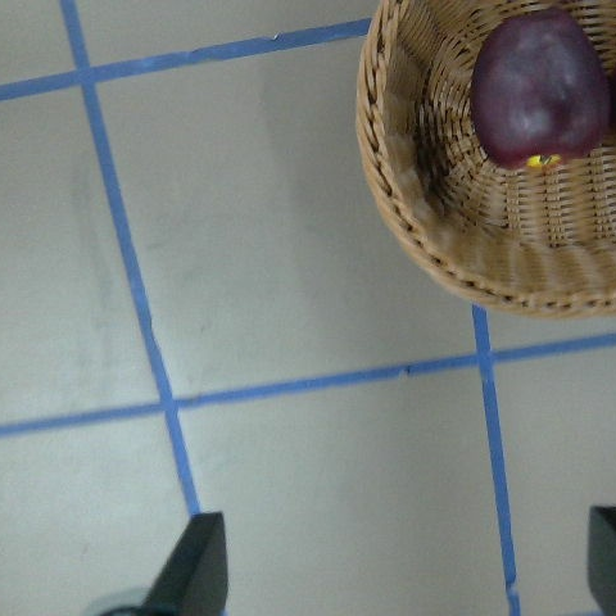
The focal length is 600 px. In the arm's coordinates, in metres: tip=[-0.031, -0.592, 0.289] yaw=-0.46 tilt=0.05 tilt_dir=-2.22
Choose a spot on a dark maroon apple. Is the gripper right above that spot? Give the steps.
Dark maroon apple: pixel (540, 93)
Where the gripper would land: (379, 321)
Gap right in the image ≈ 0.085 m
Gap up in the image ≈ 0.144 m
Image right, in the arm's axes = (cos(yaw), sin(yaw)) = (cos(-0.46), sin(-0.46)) = (0.896, -0.444)
Image up, in the arm's axes = (-sin(yaw), cos(yaw)) = (0.444, 0.896)
Move = gap right * image right + gap up * image up = 0.085 * (0.896, -0.444) + 0.144 * (0.444, 0.896) = (0.140, 0.091) m
Goal = tip + move = (-0.031, -0.592) + (0.140, 0.091) = (0.109, -0.501) m
Distance to move = sqrt(0.140^2 + 0.091^2) = 0.167 m
Lined up (within 0.02 m)? 0.167 >= 0.02, so no
